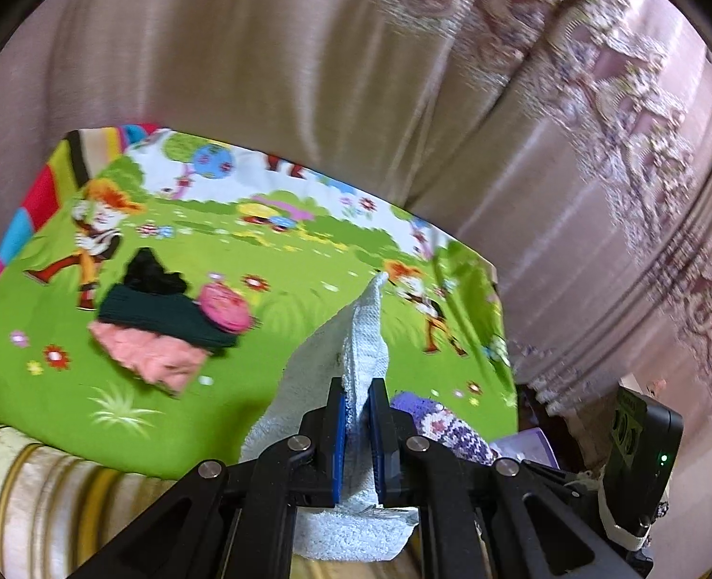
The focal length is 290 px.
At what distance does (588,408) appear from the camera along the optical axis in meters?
1.359

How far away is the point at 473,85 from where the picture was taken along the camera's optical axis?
48.5cm

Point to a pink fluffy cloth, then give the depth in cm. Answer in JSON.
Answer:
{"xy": [151, 355], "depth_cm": 20.7}

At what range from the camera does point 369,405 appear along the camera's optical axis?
0.102m

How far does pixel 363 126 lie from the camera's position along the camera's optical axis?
1.870 feet

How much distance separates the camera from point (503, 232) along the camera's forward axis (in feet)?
2.427

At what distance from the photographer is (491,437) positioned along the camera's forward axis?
0.389 meters

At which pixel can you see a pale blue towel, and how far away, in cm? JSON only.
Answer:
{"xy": [364, 331], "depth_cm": 12.1}

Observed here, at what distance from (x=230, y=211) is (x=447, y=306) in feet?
1.596

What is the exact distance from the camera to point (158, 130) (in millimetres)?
462

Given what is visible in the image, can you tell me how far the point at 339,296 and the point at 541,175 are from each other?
616 mm

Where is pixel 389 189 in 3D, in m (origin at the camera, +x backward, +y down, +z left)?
(-0.734, -0.262, -0.086)

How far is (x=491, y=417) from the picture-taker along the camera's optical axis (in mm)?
424

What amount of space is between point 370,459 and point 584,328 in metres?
1.839

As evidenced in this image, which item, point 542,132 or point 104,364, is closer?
point 104,364

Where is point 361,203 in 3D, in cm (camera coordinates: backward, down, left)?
(-72.4, -21.8, -1.5)

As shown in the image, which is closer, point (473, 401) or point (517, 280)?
point (473, 401)

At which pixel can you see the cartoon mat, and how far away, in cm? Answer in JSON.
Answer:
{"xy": [274, 322], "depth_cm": 36.4}

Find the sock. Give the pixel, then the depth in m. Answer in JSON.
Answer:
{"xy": [435, 422], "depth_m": 0.178}

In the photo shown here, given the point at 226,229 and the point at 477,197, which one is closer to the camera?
the point at 226,229

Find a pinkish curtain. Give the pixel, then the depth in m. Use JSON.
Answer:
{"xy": [312, 65], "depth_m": 0.437}

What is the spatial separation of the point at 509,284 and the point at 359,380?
0.917m
